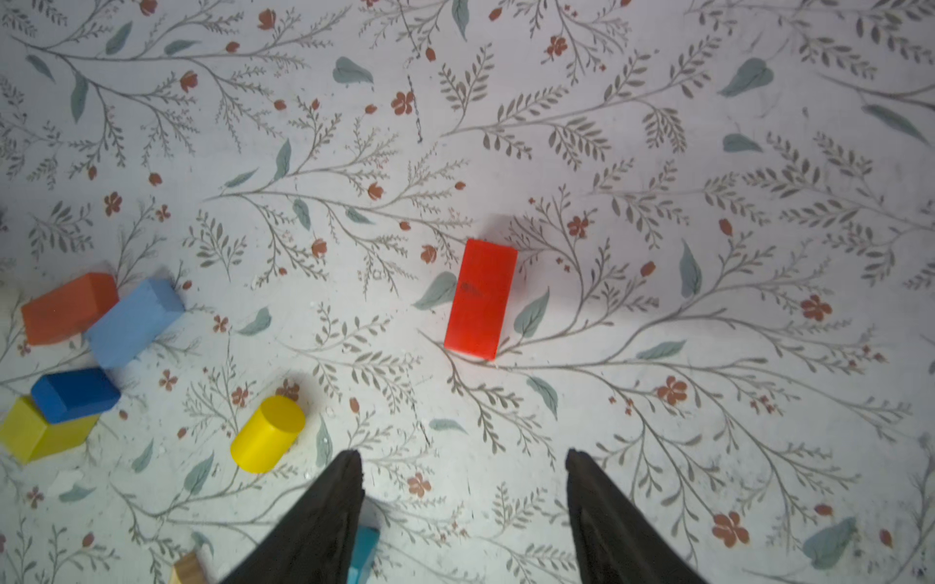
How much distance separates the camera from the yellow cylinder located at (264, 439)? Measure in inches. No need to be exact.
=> The camera is 8 inches from the yellow cylinder located at (264, 439).
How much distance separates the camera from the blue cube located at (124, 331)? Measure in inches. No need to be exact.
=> The camera is 9 inches from the blue cube located at (124, 331).
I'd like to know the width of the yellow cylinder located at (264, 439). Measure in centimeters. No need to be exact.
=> It's about 3 centimeters across.
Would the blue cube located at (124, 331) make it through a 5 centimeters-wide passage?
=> yes
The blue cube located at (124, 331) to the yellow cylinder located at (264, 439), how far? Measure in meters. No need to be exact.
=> 0.13 meters
